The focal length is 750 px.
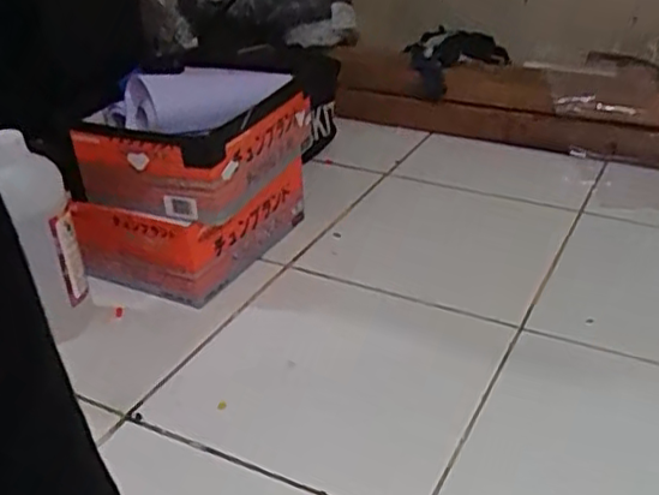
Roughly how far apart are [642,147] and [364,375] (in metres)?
0.691

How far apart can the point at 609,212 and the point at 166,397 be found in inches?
26.26

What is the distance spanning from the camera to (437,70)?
51.38 inches

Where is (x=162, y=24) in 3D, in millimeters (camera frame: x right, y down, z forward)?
(-262, -349, 1179)

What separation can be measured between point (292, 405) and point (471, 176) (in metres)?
0.584

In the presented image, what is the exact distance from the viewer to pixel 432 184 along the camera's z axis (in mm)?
1208

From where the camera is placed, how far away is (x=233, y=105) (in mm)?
926

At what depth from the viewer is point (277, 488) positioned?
25.84 inches

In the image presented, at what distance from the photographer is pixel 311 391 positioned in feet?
2.456

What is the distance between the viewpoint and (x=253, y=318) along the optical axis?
876mm

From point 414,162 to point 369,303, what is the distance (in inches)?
16.46

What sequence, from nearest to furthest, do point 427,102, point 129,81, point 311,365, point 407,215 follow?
point 311,365, point 129,81, point 407,215, point 427,102

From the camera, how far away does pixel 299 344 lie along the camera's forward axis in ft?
2.675

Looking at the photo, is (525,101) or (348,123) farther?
(348,123)

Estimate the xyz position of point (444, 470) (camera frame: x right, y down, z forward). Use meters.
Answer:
(0.100, 0.193, 0.648)

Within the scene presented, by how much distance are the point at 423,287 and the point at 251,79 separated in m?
0.363

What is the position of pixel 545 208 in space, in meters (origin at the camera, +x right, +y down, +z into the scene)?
(0.315, -0.057, 1.084)

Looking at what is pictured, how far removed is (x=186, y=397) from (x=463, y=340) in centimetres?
31.5

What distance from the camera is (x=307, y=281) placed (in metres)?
0.930

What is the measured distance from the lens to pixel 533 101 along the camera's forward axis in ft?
4.048

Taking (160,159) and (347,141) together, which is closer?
(160,159)

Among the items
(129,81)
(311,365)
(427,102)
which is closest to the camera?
(311,365)

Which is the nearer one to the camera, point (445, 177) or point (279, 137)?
point (279, 137)
